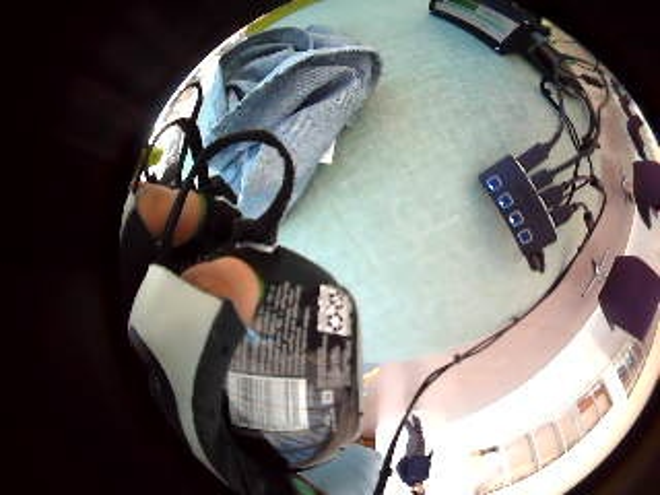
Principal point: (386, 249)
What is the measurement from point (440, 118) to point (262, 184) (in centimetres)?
17.4

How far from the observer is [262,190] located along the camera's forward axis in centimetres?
12.1

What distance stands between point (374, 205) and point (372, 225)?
0.021 m

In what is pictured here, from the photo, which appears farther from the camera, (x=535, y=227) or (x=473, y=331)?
(x=473, y=331)

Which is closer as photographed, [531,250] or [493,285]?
[531,250]

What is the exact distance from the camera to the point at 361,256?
0.181 m

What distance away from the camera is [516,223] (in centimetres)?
12.2

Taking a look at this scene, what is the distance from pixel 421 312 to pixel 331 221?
152 millimetres

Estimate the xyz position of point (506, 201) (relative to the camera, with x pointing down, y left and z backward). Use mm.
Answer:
(-43, -106, -122)

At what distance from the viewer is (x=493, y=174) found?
12.0cm

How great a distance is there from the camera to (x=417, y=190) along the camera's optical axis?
0.151 m

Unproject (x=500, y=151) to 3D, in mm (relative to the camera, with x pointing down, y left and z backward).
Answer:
(-99, -115, -126)

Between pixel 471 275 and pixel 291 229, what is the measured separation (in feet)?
0.703

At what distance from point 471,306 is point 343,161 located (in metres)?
0.223

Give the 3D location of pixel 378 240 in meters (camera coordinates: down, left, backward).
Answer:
(-0.009, 0.009, -0.172)

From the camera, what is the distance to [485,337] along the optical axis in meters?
0.214

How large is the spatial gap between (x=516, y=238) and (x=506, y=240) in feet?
0.110

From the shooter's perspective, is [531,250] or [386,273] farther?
[386,273]

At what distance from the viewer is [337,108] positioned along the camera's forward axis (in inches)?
3.82

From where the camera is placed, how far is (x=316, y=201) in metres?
0.163

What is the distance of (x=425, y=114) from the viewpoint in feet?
0.405
